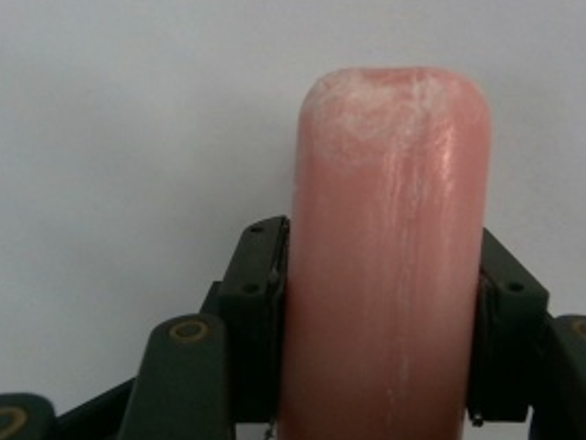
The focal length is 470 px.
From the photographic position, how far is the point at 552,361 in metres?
0.07

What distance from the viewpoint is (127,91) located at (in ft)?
0.41

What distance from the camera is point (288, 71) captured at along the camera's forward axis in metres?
0.12

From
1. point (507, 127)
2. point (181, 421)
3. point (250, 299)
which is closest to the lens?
point (181, 421)

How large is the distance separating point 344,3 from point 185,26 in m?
0.04

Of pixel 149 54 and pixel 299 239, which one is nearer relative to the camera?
pixel 299 239

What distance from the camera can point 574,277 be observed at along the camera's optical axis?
0.11 m

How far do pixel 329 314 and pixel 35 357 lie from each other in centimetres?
9.7

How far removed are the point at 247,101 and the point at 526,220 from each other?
77 millimetres

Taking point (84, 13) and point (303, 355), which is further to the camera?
point (84, 13)

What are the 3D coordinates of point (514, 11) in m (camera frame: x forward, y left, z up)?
(0.114, -0.055, 0.052)

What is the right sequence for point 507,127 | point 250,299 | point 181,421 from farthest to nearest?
point 507,127 > point 250,299 > point 181,421

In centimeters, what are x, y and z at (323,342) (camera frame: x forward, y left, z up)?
(7.3, -0.5, -1.9)

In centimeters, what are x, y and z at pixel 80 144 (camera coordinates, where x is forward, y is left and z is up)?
(12.6, 5.5, 2.0)

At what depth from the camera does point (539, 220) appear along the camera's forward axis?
11.4 cm

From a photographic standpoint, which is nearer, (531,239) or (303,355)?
(303,355)

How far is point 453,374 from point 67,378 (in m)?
0.10

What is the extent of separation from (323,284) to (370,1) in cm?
8.1

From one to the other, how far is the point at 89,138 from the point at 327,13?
0.07 m

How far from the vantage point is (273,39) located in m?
0.12

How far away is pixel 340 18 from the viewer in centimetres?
11.8

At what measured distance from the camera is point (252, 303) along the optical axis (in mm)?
73

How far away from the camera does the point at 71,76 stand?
12.5cm
